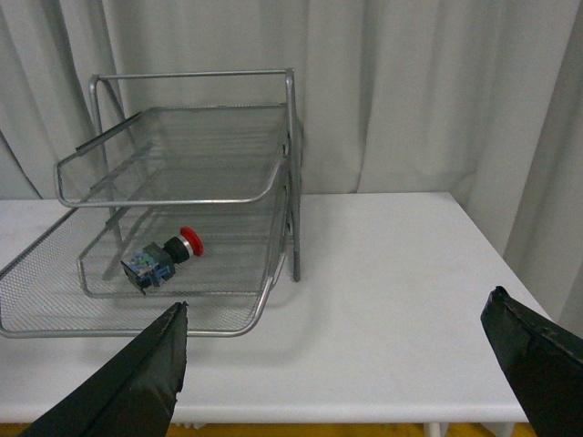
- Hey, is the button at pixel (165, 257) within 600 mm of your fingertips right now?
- Yes.
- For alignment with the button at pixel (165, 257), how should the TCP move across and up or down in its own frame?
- Left by 140 mm; down by 149 mm.
